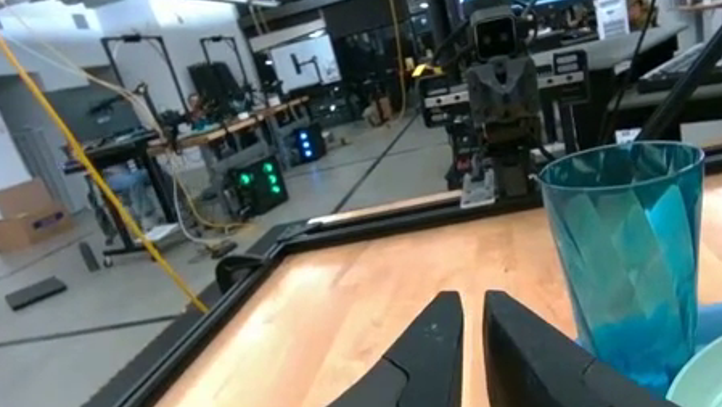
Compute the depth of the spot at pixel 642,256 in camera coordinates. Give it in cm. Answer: 26.2 centimetres or so.
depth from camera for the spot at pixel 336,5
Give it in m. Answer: 5.707 metres, roughly.
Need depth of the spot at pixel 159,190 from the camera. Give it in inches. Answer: Maybe 196.1 inches.
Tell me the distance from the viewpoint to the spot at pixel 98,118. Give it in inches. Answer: I'd say 186.1 inches.
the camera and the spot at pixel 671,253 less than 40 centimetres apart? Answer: yep
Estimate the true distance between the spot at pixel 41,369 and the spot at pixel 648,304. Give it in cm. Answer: Somewhere around 348.5 centimetres.
